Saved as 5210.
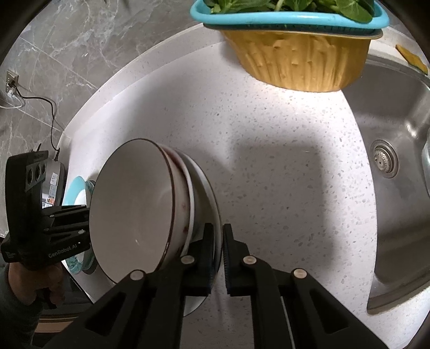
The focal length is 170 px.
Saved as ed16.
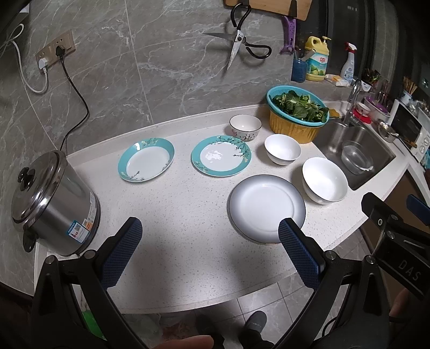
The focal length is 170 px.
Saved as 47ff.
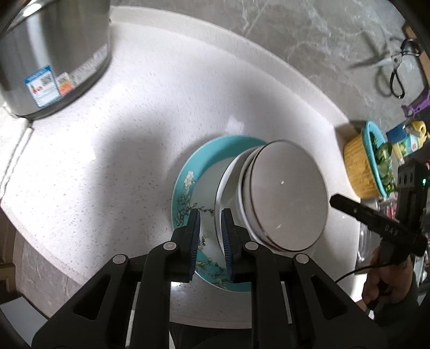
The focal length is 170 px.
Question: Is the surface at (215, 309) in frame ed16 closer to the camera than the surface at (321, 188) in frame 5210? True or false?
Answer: false

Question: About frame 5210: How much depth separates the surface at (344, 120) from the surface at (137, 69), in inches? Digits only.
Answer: 7.2

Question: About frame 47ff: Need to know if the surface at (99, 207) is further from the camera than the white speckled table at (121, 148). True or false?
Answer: false

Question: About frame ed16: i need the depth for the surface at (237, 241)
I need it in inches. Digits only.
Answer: 13.6

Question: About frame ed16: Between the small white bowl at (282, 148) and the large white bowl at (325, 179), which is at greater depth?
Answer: small white bowl

